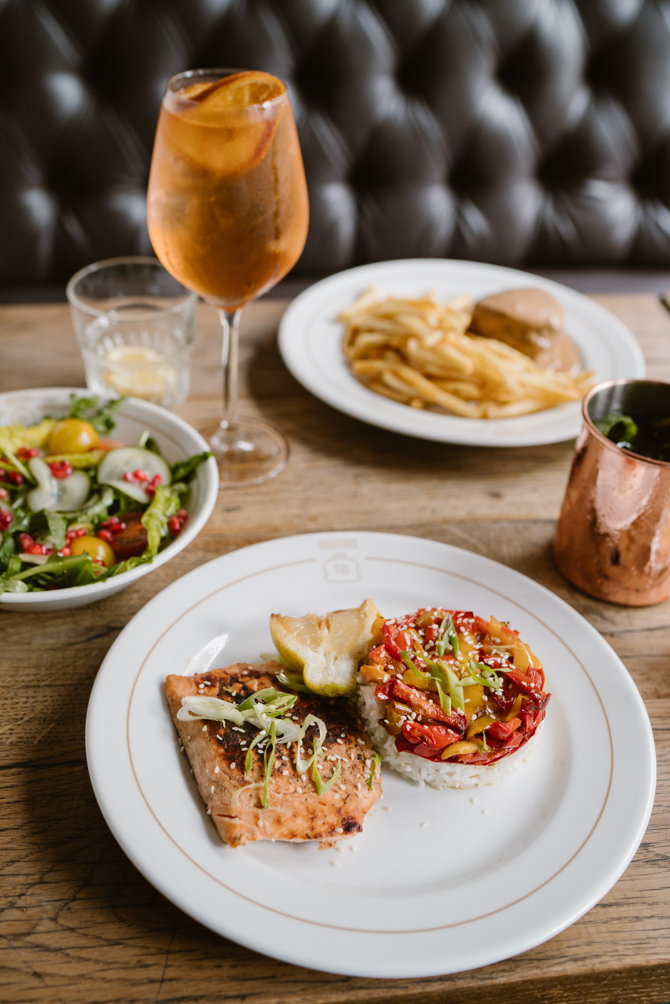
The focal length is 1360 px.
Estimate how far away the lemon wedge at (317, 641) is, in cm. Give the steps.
Edge pixels: (269, 618), (376, 618)
Actual size ≈ 5.0 cm
Size in the image = 376 - 269 = 107 px
Depth = focal length × actual size / size in the image = 1360 × 5.0 / 107 = 63.6 cm
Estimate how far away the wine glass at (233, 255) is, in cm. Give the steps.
Edge pixels: (226, 68), (226, 487)
Actual size ≈ 22.2 cm
Size in the image = 487 - 68 = 419 px
Depth = focal length × actual size / size in the image = 1360 × 22.2 / 419 = 72.1 cm
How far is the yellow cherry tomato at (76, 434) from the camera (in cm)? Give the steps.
Edge pixels: (48, 437), (98, 437)
Actual size ≈ 2.8 cm
Size in the image = 98 - 48 = 50 px
Depth = focal length × actual size / size in the image = 1360 × 2.8 / 50 = 76.2 cm
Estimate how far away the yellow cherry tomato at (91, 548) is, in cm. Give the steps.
Edge pixels: (71, 543), (115, 559)
Actual size ≈ 2.4 cm
Size in the image = √((115 - 71)² + (559 - 543)²) = 47 px
Depth = focal length × actual size / size in the image = 1360 × 2.4 / 47 = 69.4 cm
